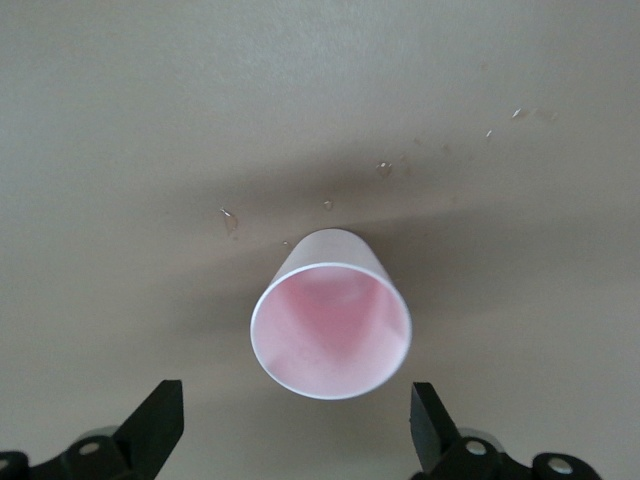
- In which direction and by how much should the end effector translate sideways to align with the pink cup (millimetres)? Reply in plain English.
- Roughly 10 mm to the right for the pink cup.
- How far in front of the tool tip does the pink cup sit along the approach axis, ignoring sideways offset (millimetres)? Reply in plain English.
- 101 mm forward.
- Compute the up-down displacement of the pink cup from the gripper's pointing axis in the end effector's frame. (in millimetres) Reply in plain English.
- 22 mm up in the wrist view.
